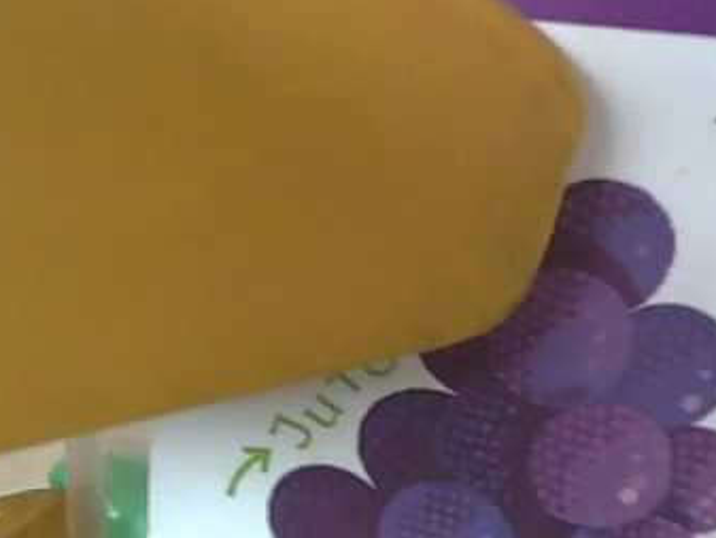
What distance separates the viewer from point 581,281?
5.9 centimetres

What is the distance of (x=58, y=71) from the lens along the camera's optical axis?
4.3 cm

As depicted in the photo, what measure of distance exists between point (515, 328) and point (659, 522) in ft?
0.061

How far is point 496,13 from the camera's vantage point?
50 millimetres

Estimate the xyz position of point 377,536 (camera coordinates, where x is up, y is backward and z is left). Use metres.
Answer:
(-0.021, -0.068, -0.002)

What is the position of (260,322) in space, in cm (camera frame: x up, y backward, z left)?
(-0.3, -5.3, 0.6)

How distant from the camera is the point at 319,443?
67mm

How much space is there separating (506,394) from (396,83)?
2.6cm

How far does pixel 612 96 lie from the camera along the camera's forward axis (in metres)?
0.055

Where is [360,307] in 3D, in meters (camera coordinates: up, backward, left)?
(-0.002, -0.055, 0.000)

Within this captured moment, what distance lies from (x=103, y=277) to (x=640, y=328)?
0.119 feet

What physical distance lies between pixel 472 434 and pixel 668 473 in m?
0.015

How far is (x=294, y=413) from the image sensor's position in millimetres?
67

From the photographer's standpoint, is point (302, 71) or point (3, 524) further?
point (3, 524)

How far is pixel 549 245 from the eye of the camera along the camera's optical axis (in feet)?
0.195

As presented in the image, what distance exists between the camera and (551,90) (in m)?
0.053

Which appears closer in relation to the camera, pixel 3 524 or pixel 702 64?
pixel 702 64

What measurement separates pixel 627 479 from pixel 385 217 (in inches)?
1.11

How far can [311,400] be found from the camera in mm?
67

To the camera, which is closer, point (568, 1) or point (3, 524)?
point (568, 1)
